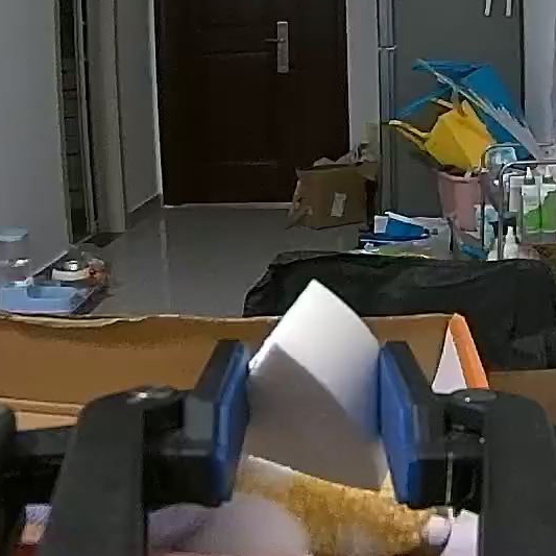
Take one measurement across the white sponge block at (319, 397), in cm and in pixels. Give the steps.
Actual span ≈ 3.6 cm
Endpoints: (315, 476), (326, 287)
Span in the image = √((326 − 315)² + (476 − 287)²) = 189 px
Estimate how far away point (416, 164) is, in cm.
293.6
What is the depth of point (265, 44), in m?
4.675
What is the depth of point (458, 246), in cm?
253.1
